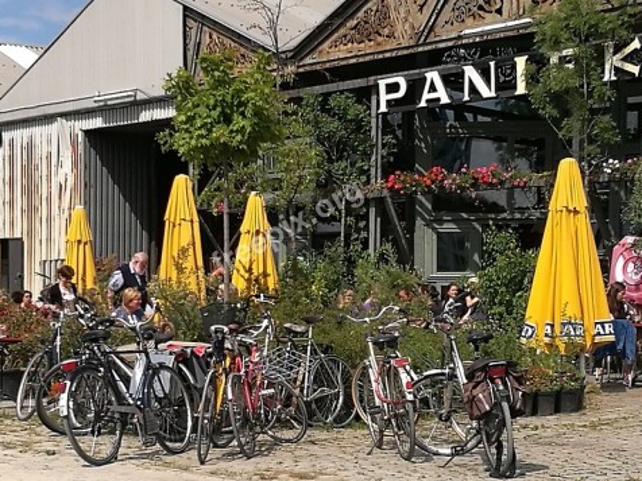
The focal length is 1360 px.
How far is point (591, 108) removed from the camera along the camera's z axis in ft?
62.4

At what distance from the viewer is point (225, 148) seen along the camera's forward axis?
1470 centimetres

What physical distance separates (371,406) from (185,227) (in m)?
7.54

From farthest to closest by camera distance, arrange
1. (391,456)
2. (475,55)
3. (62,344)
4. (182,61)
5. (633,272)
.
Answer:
(182,61) → (475,55) → (633,272) → (62,344) → (391,456)

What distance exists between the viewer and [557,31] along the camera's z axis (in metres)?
18.5

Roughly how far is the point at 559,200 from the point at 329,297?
283 centimetres

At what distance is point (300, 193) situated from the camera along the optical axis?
23.0m

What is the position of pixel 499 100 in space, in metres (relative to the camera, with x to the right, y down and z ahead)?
(2.87, -2.25, 21.87)

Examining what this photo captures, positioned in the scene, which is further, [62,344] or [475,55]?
[475,55]

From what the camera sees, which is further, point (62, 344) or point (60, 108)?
point (60, 108)

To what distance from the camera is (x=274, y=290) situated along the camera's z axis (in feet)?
47.7

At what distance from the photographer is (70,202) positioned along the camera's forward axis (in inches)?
1129

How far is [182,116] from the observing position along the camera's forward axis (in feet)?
48.3

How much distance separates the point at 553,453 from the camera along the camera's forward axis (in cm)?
1086

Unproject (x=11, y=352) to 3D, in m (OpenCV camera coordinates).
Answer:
(-3.51, 1.27, 15.34)

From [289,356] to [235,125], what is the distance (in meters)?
3.31

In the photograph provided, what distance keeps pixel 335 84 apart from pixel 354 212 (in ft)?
7.33

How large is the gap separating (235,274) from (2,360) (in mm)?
2894

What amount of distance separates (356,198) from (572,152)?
513 centimetres

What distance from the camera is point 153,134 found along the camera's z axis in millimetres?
29260

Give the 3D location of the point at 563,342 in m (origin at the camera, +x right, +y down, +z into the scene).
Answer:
(2.64, 1.12, 14.79)

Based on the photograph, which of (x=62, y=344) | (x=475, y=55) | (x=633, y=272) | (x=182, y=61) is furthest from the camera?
(x=182, y=61)

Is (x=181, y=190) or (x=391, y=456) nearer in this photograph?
(x=391, y=456)
